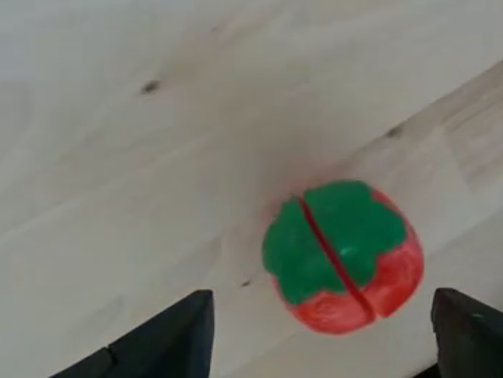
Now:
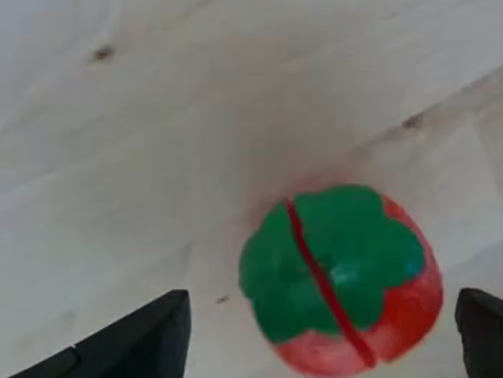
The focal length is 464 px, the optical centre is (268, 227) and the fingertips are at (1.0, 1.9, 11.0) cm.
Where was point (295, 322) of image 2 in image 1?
[310, 285]
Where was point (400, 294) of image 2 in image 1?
[391, 259]
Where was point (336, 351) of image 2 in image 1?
[344, 308]
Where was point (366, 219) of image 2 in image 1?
[360, 205]
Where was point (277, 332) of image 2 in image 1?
[295, 295]
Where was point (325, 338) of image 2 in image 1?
[334, 296]
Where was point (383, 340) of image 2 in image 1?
[380, 297]
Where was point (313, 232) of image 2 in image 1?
[320, 217]
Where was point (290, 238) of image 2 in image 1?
[304, 221]
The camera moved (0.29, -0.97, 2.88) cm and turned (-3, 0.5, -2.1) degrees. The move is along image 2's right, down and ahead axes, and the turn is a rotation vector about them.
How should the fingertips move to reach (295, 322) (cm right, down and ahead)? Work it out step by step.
In image 1: (310, 285)
Lens distortion: small
Corrected for the turn = (310, 285) rotated by (3, -0.5, 2.1) degrees = (304, 262)
Shift in y = 262 - 322 = -60 px
Pixels from centre = 262 - 227 = 35 px
Depth = (focal length × move down - pixels from centre × move ahead) / shift = (464 × (-0.97) - 35 × 2.88) / (-60) = (-450.08 - 100.8) / (-60) = -550.88 / (-60) = 9.2 cm
Right of the camera = (x - centre x) × depth / focal length = (295 - 268) × 9.2 / 464 = 0.5 cm
Down from the camera = (y - centre y) × depth / focal length = (322 - 227) × 9.2 / 464 = 1.9 cm
From the fingertips = (right, down, depth) - fingertips = (0.5, 1.9, 9.2) - (1.0, 1.9, 11.0) = (-0.5, 0.0, -1.8) cm
Between the fingers? yes
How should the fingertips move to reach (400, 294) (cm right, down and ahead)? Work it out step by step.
In image 1: (391, 259)
Lens distortion: small
Corrected for the turn = (391, 259) rotated by (3, -0.5, 2.1) degrees = (386, 239)
Shift in y = 239 - 294 = -55 px
Pixels from centre = 239 - 227 = 12 px
Depth = (focal length × move down - pixels from centre × move ahead) / shift = (464 × (-0.97) - 12 × 2.88) / (-55) = (-450.08 - 34.56) / (-55) = -484.64 / (-55) = 8.8 cm
Right of the camera = (x - centre x) × depth / focal length = (400 - 268) × 8.8 / 464 = 2.5 cm
Down from the camera = (y - centre y) × depth / focal length = (294 - 227) × 8.8 / 464 = 1.3 cm
From the fingertips = (right, down, depth) - fingertips = (2.5, 1.3, 8.8) - (1.0, 1.9, 11.0) = (1.5, -0.6, -2.2) cm
Between the fingers? maybe
